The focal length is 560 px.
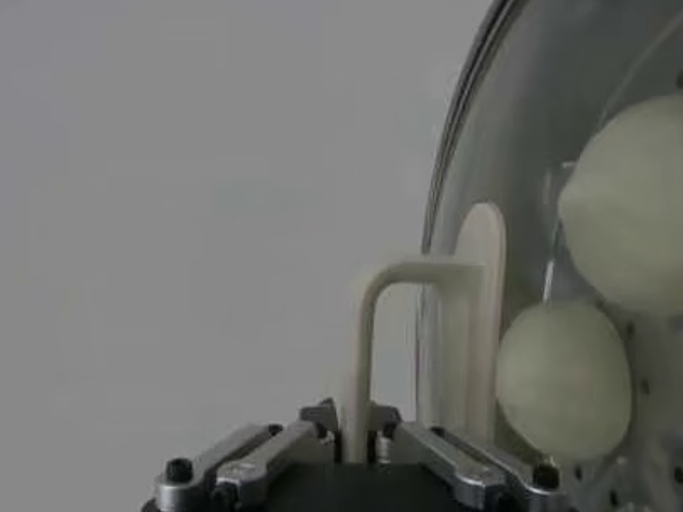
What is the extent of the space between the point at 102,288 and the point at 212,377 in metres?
0.115

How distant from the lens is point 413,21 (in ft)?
1.697

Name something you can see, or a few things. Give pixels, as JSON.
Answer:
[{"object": "glass you can see baozi", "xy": [666, 201]}]

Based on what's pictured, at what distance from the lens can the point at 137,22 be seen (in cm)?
47.7

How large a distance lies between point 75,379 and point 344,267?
0.236 m

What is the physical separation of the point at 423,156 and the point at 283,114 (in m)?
0.129

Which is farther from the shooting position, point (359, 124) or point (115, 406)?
point (359, 124)

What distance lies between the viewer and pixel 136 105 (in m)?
0.466

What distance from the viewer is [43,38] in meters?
0.462

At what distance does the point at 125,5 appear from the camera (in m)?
0.478

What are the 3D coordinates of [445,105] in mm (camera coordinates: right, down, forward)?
(93, -135, 509)

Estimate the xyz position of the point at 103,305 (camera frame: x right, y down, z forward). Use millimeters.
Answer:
(-193, 40, 443)

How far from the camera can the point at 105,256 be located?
0.447m

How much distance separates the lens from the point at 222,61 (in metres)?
0.484

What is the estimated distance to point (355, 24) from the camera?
508 millimetres

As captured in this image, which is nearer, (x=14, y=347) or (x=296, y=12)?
(x=14, y=347)

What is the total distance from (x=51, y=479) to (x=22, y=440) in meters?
0.038
